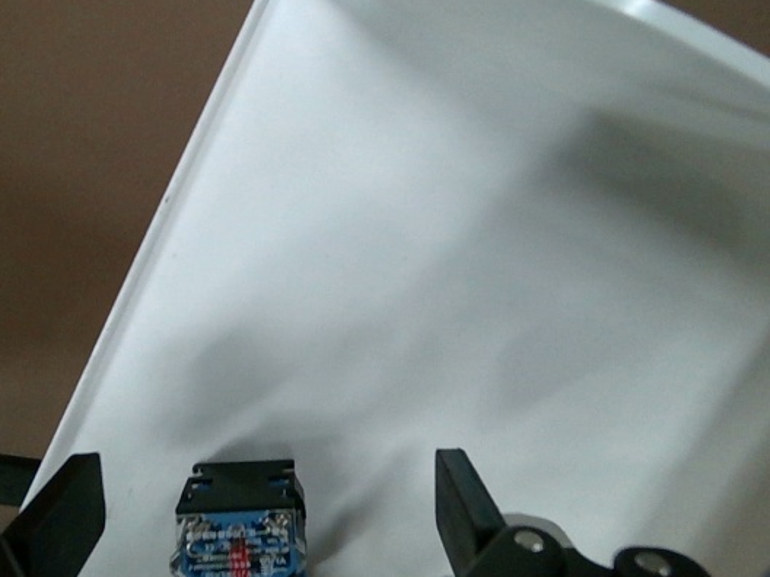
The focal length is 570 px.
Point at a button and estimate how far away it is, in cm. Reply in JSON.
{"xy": [239, 534], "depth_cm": 18.4}
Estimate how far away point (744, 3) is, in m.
0.369
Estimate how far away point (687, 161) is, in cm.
17.4
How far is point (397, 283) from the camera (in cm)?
20.9
